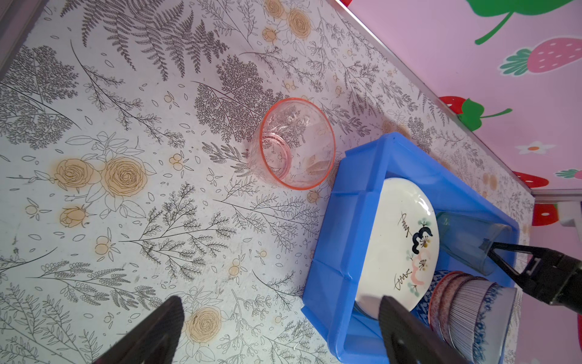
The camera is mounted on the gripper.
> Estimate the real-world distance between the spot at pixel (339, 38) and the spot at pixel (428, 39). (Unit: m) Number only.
0.175
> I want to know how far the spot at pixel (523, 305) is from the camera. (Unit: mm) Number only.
601
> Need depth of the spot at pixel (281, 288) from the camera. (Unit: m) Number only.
0.287
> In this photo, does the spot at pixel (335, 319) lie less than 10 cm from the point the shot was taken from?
no
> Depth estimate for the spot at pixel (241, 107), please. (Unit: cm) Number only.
26.8
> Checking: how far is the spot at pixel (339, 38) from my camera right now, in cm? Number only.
33.5
